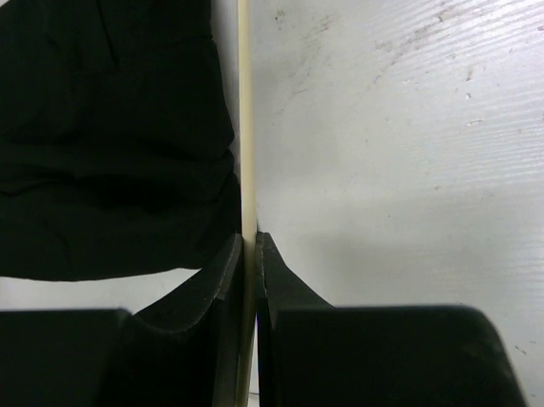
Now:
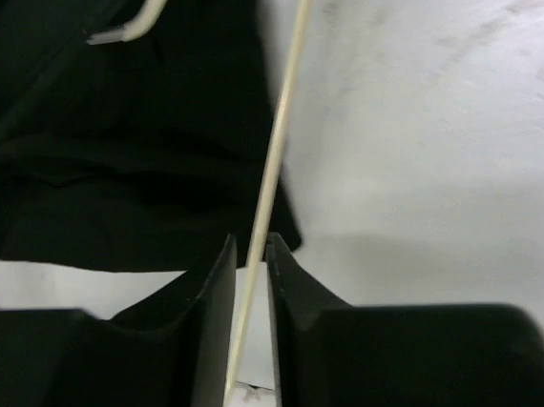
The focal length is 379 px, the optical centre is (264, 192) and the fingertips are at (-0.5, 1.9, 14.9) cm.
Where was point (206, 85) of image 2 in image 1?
[162, 88]
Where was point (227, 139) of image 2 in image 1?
[184, 141]
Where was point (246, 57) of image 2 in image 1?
[201, 61]
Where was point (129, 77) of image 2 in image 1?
[84, 81]
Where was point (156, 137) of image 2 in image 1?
[113, 141]
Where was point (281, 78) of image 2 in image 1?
[236, 83]
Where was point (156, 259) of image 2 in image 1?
[117, 265]
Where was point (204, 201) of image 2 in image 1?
[162, 203]
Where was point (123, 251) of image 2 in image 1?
[79, 257]
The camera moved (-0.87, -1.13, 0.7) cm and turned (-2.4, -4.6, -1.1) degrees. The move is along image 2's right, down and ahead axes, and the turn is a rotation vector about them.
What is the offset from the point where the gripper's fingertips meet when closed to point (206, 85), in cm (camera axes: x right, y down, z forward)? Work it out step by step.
Same point in image 1: (162, 88)
Lens distortion: small
Without the rotation = (162, 88) rotated by (2.4, 4.6, 1.1) degrees = (195, 71)
Shift in y = 71 - 85 = -14 px
Pixels from centre = 71 - 192 = -121 px
Depth = (focal length × move down - pixels from centre × move ahead) / shift = (379 × (-1.13) - (-121) × 0.7) / (-14) = (-428.27 - (-84.7)) / (-14) = -343.57 / (-14) = 24.5 cm
Right of the camera = (x - centre x) × depth / focal length = (206 - 264) × 24.5 / 379 = -3.7 cm
Down from the camera = (y - centre y) × depth / focal length = (85 - 192) × 24.5 / 379 = -6.9 cm
From the fingertips = (right, down, depth) - fingertips = (-3.7, -6.9, 24.5) - (-0.5, 1.9, 14.9) = (-3.2, -8.8, 9.6) cm
Is that point where the fingertips would close? no
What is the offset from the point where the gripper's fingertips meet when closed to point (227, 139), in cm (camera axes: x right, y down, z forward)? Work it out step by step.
Same point in image 1: (184, 141)
Lens distortion: small
Without the rotation = (184, 141) rotated by (2.4, 4.6, 1.1) degrees = (216, 124)
Shift in y = 124 - 139 = -15 px
Pixels from centre = 124 - 192 = -68 px
Depth = (focal length × move down - pixels from centre × move ahead) / shift = (379 × (-1.13) - (-68) × 0.7) / (-15) = (-428.27 - (-47.6)) / (-15) = -380.67 / (-15) = 25.4 cm
Right of the camera = (x - centre x) × depth / focal length = (227 - 264) × 25.4 / 379 = -2.5 cm
Down from the camera = (y - centre y) × depth / focal length = (139 - 192) × 25.4 / 379 = -3.6 cm
From the fingertips = (right, down, depth) - fingertips = (-2.5, -3.6, 25.4) - (-0.5, 1.9, 14.9) = (-2.0, -5.5, 10.5) cm
Is that point where the fingertips would close? no
